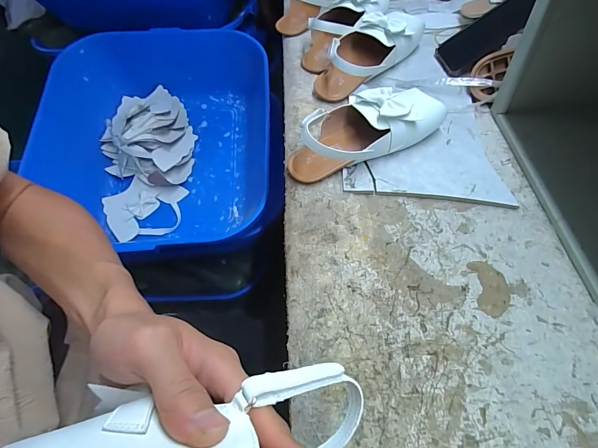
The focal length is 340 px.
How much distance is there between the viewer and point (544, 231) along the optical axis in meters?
0.350

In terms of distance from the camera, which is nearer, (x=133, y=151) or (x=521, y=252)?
(x=521, y=252)

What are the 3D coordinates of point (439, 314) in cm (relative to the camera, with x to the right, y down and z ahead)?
(14.1, 9.0, 32.3)

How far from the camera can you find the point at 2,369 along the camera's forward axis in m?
0.295

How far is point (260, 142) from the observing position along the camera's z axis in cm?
92.5

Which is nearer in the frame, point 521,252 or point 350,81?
point 521,252

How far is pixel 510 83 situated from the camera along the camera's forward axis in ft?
1.371

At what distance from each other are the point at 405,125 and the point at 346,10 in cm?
27.0

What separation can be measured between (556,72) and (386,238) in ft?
1.003

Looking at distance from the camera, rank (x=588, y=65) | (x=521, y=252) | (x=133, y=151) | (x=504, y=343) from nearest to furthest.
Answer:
(x=504, y=343) < (x=521, y=252) < (x=588, y=65) < (x=133, y=151)

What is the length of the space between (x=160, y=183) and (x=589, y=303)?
87.9 centimetres

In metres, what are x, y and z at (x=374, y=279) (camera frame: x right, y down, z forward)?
(0.081, 0.059, 0.351)

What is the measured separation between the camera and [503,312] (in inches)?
12.40

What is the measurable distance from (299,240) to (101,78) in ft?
2.801

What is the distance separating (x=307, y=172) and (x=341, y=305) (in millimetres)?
172

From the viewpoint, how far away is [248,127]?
95.8 cm

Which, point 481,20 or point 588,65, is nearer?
point 588,65

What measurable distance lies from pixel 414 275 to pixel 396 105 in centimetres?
20.2

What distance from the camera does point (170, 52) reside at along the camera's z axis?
3.008 ft

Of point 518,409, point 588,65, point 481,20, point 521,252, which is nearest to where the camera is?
point 518,409

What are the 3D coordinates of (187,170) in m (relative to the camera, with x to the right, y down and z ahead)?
(-0.283, -0.139, 0.899)

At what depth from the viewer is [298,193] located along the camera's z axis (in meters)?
0.421

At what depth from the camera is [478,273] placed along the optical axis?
0.339 m
